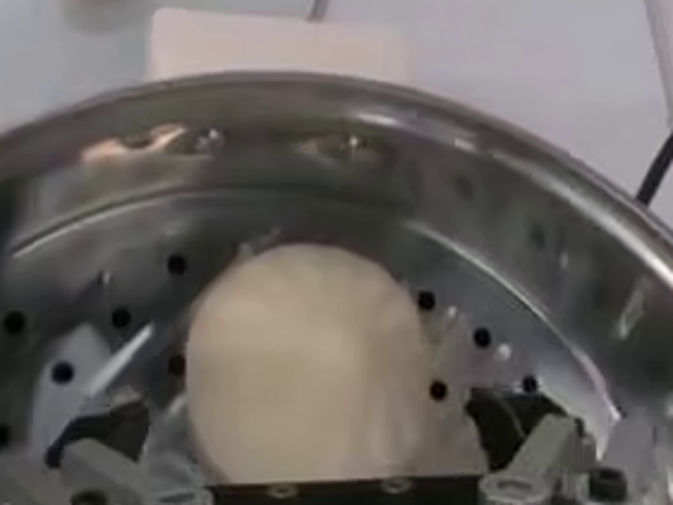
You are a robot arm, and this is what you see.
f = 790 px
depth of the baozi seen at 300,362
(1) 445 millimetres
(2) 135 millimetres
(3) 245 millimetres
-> 3
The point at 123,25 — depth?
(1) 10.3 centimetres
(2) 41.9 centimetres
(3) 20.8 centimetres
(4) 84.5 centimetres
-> 2
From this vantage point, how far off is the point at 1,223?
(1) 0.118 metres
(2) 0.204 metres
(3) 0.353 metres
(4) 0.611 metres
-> 2
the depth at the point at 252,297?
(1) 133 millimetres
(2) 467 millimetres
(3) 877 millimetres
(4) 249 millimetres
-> 4
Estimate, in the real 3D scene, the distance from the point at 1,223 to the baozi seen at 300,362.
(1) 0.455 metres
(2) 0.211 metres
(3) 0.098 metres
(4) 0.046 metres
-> 3
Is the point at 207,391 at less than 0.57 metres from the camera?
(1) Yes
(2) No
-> 1
